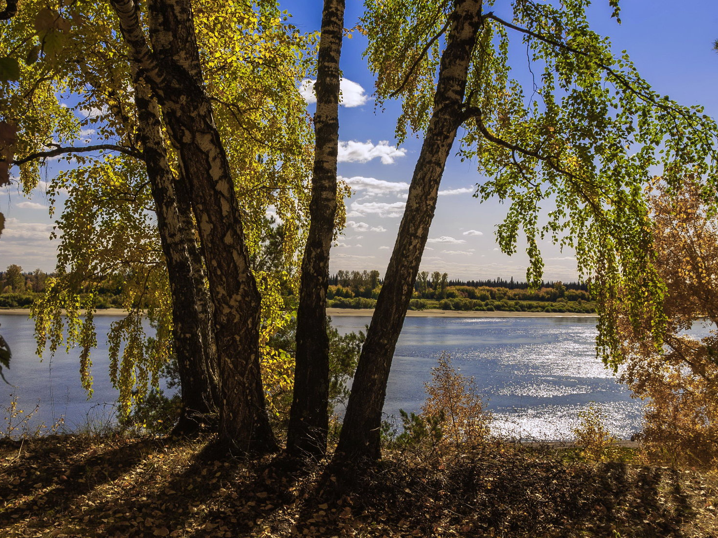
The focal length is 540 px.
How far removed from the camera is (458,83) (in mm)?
4912

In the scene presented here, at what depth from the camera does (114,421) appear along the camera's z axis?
7.36 metres

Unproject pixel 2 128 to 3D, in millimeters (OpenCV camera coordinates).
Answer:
(-675, -266, 962)

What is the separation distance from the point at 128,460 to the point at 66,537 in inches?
56.8

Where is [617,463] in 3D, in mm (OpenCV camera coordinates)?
(2888, 2171, 6376)

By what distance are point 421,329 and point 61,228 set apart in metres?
51.5

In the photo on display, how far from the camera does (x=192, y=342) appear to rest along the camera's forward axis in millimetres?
5958

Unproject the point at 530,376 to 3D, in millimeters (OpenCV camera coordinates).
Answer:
(8906, 5562, 29160)

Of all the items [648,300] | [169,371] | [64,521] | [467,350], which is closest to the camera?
[64,521]

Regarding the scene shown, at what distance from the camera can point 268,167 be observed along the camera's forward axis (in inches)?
305

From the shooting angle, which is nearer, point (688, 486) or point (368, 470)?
point (368, 470)

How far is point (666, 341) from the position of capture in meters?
11.4

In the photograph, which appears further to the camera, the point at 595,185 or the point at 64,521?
the point at 595,185

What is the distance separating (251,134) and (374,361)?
142 inches

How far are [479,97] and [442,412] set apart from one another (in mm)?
4941

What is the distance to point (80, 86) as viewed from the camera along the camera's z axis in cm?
629

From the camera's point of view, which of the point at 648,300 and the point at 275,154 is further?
the point at 275,154

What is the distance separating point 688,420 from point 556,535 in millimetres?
11409

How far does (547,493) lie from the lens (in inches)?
195

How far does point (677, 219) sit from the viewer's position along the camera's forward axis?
12.2 m

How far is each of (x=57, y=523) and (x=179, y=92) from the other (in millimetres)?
3284

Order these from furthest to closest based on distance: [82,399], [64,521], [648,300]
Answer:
[82,399] > [648,300] > [64,521]

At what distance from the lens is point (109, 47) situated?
19.6ft
